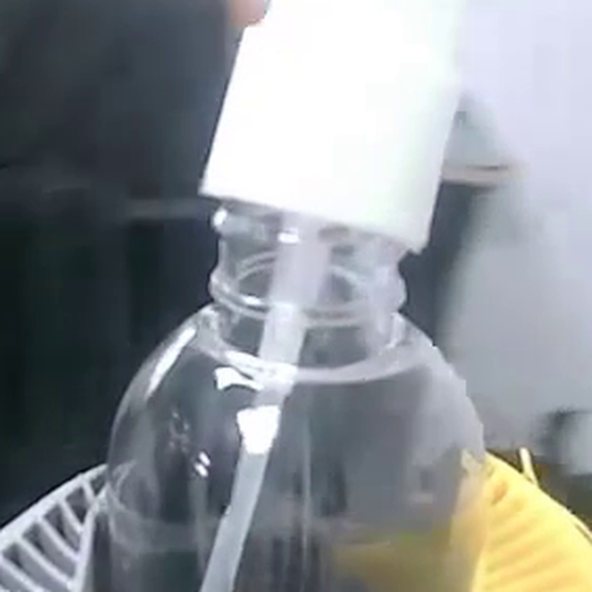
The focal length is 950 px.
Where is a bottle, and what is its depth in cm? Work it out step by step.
Position in the image: (366, 534)
Endpoints: (108, 511), (481, 511)
Apparent size = 481 - 108 = 373 px
Real size ~ 4.0 cm
Distance from the camera = focal length * real size / apparent size = 950 * 4.0 / 373 = 10.2 cm
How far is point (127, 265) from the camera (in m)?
0.564
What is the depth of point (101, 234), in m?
0.549
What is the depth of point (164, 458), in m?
0.098
